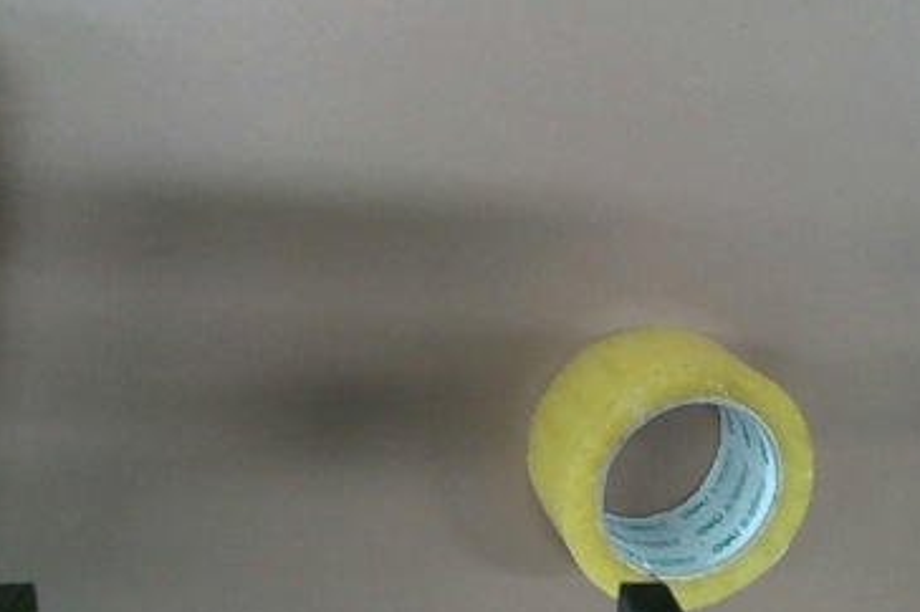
find the forward offset of the tape at (706, 544) from the fingertips along the gripper's axis
(Unit: centimeters) A rough figure will do. Number only.
24

quick check: the tape at (706, 544) left or right of the tool tip
right

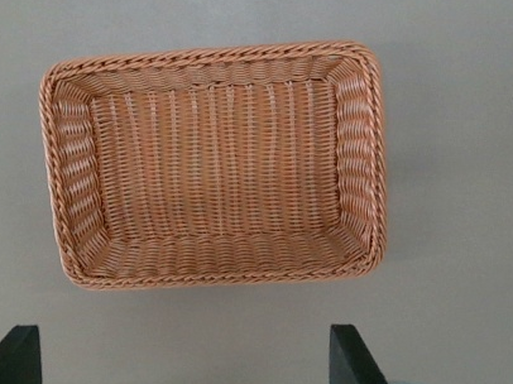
find the forward offset of the brown basket at (206, 164) from the fingertips along the gripper's axis
(Unit: centimeters) A rough figure will do. Number only.
39

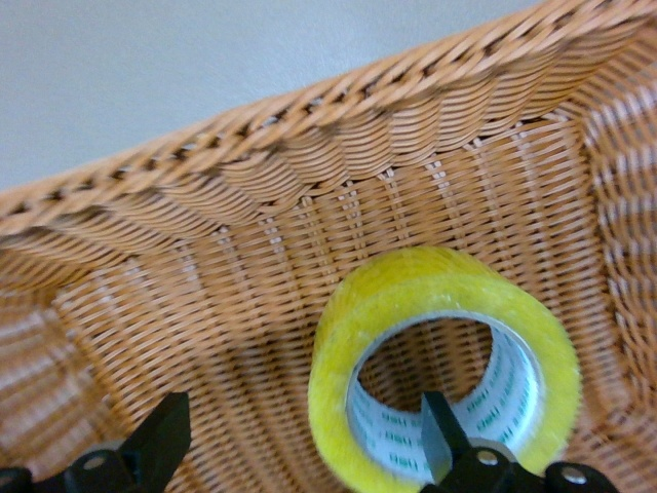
find the forward offset of the tape at (524, 405) from the fingertips along the gripper's axis
(Unit: centimeters) A rough figure will do. Number only.
1

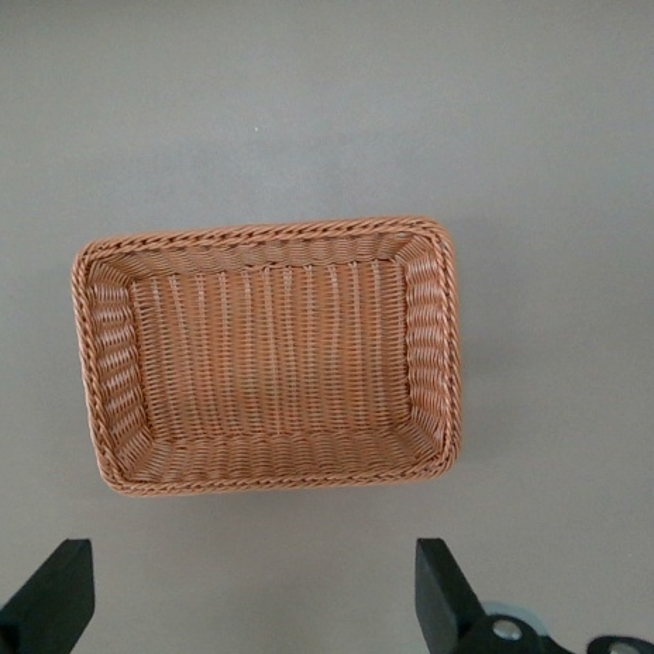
find the forward offset of the brown basket at (260, 355) from the fingertips along the gripper's axis
(Unit: centimeters) A rough figure will do. Number only.
39

